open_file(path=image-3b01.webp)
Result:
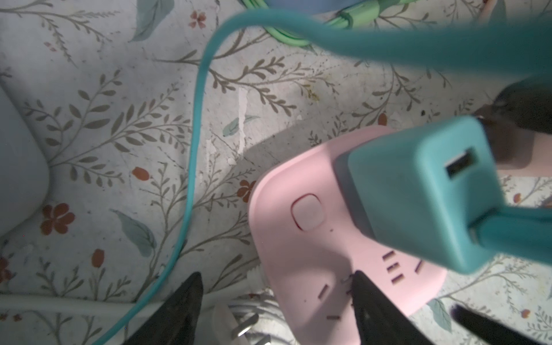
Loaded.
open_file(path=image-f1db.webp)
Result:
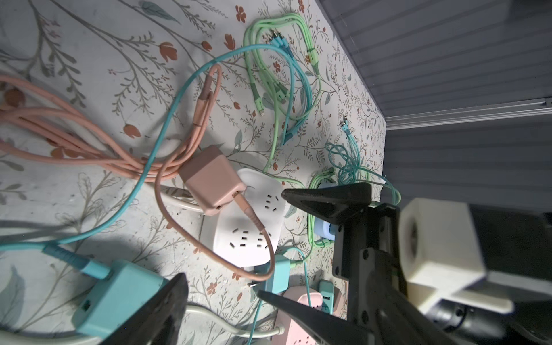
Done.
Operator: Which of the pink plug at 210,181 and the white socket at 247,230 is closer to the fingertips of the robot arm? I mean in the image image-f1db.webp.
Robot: The pink plug, it's closer.
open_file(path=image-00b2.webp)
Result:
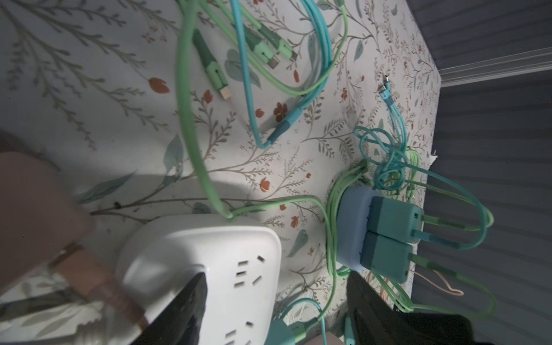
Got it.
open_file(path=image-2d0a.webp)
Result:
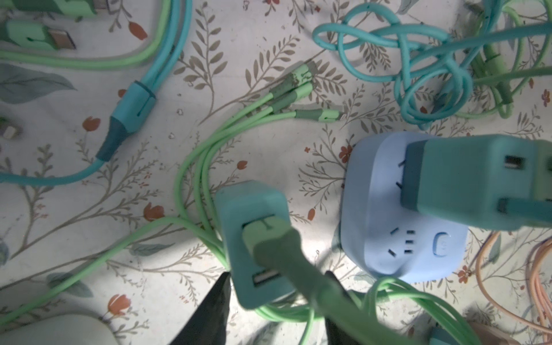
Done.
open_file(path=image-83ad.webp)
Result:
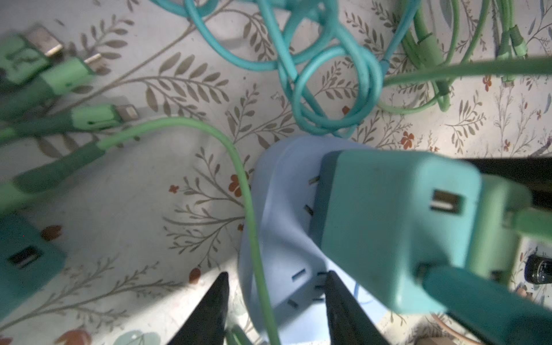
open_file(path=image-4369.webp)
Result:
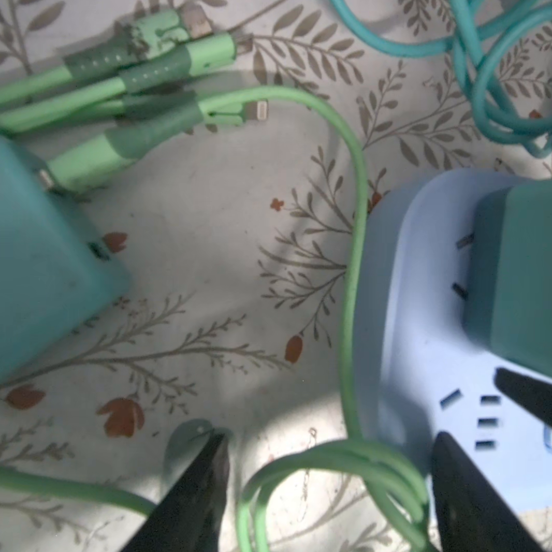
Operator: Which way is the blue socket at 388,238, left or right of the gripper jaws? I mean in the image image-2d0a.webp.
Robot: Going by the photo, right.
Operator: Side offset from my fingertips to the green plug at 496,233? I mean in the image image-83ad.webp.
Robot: 6.7 centimetres right, approximately.
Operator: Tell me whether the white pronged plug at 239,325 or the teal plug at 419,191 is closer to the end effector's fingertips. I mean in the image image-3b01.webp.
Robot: Nearer: the white pronged plug
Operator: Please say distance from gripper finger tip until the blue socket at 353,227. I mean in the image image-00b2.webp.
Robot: 16.3 centimetres.
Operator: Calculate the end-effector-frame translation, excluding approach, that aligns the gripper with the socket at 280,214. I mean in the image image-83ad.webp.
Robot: About 0.3 centimetres right and 3.3 centimetres up.
